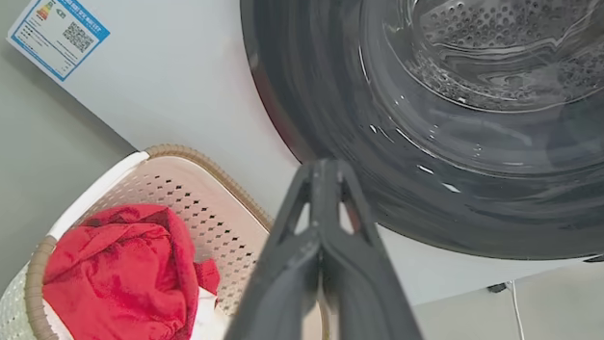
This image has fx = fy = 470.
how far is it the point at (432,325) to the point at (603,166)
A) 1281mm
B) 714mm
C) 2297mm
B) 714mm
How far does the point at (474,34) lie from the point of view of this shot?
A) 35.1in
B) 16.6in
B) 16.6in
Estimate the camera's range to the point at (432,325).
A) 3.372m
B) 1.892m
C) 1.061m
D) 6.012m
C) 1.061m
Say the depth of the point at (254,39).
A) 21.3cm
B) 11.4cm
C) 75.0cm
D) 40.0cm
D) 40.0cm
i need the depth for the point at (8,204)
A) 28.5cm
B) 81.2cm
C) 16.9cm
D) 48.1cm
D) 48.1cm
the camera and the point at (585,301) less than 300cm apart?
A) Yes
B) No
A) Yes
